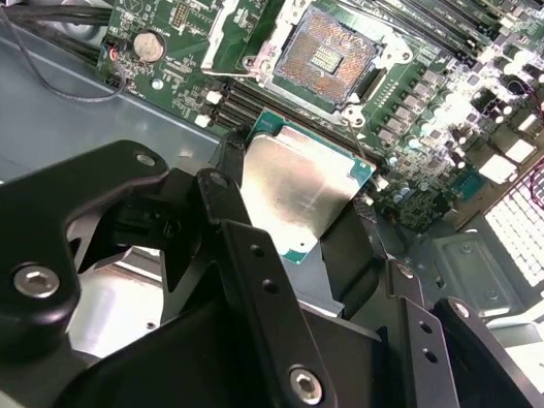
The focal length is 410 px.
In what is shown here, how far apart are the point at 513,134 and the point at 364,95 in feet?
0.367

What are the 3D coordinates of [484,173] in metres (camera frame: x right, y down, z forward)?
(0.158, -0.023, 0.306)

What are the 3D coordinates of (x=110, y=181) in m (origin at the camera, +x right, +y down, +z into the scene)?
(-0.037, -0.005, 0.093)

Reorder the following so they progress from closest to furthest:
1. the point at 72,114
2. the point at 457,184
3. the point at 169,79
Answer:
the point at 72,114
the point at 169,79
the point at 457,184

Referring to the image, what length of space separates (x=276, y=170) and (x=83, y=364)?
0.095 meters

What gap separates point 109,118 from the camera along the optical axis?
0.271m

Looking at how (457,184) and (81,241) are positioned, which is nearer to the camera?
(81,241)

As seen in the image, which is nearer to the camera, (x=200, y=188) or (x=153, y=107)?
(x=200, y=188)

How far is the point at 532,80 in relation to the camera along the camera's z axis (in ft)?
0.958

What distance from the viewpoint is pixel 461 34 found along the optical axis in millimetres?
273

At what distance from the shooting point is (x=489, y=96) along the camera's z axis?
0.301 m

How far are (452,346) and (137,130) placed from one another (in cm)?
23.6

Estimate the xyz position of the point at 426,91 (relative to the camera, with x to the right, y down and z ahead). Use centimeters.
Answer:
(11.0, -8.0, 29.4)

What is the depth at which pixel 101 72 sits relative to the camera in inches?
11.56

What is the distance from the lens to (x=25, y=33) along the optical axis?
0.289 m

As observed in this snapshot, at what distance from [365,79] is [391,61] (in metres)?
0.021

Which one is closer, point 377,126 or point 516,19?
point 516,19

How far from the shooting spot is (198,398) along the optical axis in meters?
0.062

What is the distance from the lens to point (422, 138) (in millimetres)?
322

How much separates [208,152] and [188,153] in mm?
19

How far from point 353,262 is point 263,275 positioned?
6.4cm

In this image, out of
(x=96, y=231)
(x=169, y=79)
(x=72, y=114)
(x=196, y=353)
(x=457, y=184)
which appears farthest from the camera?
(x=457, y=184)

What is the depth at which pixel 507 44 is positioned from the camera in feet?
0.920
